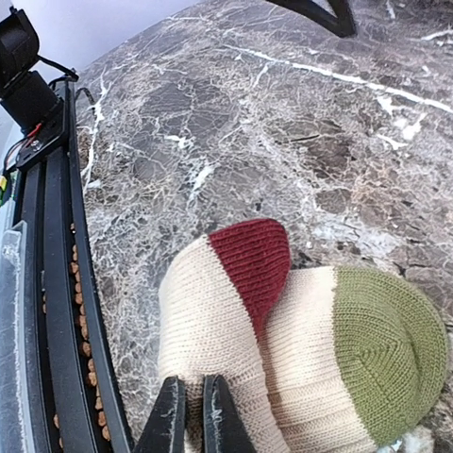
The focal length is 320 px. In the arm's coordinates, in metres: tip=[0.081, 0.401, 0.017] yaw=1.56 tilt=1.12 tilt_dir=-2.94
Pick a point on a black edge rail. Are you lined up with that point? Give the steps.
Black edge rail: pixel (122, 441)
Going straight down, the gripper lands at: (195, 390)
Gap right in the image ≈ -0.045 m
Gap up in the image ≈ -0.019 m
Image right, in the arm's axes = (cos(yaw), sin(yaw)) = (cos(1.56), sin(1.56)) = (0.011, 1.000)
Image up, in the arm's axes = (-sin(yaw), cos(yaw)) = (-1.000, 0.011)
Move = gap right × image right + gap up × image up = -0.045 × (0.011, 1.000) + (-0.019) × (-1.000, 0.011) = (0.019, -0.045) m
New position = tip + move = (0.081, 0.401) + (0.019, -0.045) = (0.100, 0.356) m
Length of the move = √(0.019² + (-0.045)²) = 0.049 m
Lined up (within 0.02 m)? 0.049 ≥ 0.02, so no
